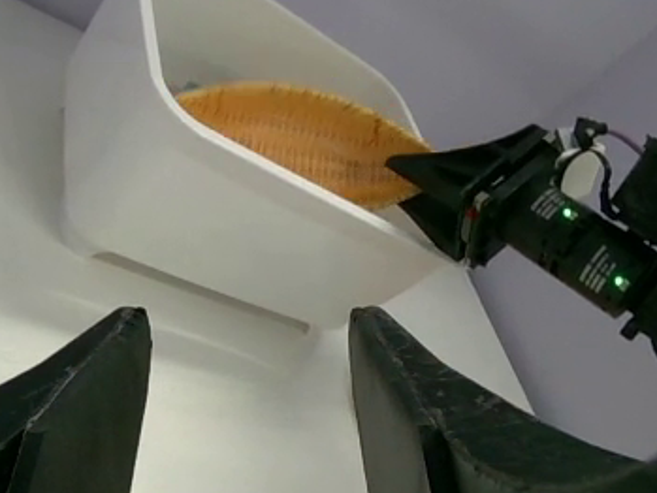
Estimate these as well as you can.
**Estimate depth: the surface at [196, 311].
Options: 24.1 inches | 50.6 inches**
24.1 inches

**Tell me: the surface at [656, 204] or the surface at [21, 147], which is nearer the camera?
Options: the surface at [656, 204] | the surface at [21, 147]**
the surface at [656, 204]

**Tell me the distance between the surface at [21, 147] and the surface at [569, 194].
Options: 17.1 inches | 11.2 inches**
17.1 inches

